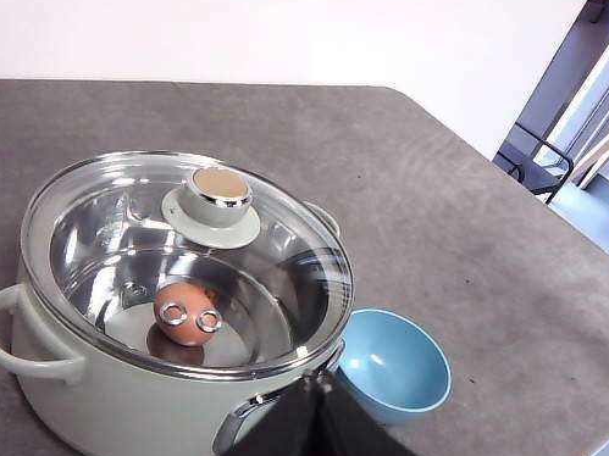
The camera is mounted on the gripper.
Is the brown egg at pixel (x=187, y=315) too wide to be grasped by fingers that can open only to 9 cm? Write 1 for yes and 0 for no. -> 0
which way must the lid travel sideways to end up centred in the photo? -> right
Which way, up or down in the image, would the brown egg have to slide to end up at the lid? -> up
